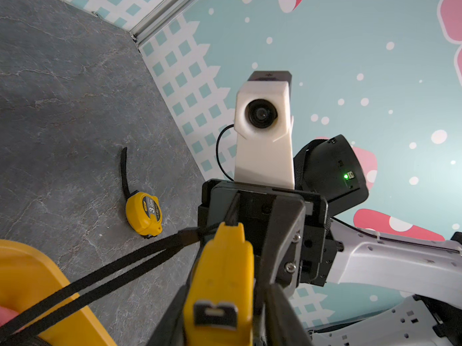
Before grasping the box @ <8, 256>, should you move the gripper right?
Nope.

Move the jaws to point at the tape measure @ <222, 273>: how far each way?
Left 2 millimetres, up 26 millimetres.

Work out how far the tape measure @ <222, 273> is from the camera's viewpoint.
About 76 millimetres.

With 100 millimetres more along my pointing direction, would I still be short of the box @ <8, 256>?
Nope.

